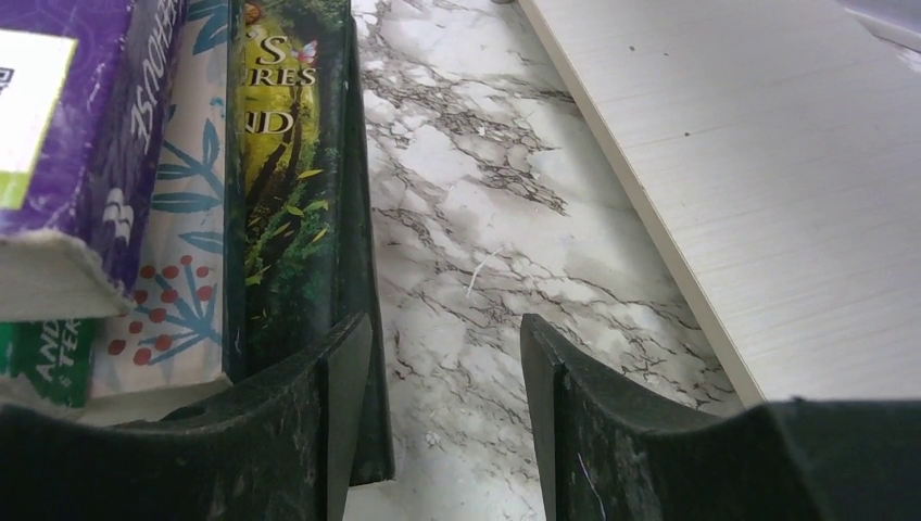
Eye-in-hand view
How far are the tips of the gripper jaws from the floral book at <299, 42>? Measure in cm. No need to be exact. I'd put it at 13 centimeters.
How big is the gap between the gripper tips and the purple book at <87, 54>? Measure in cm. No need to be exact. It's 11 centimeters.
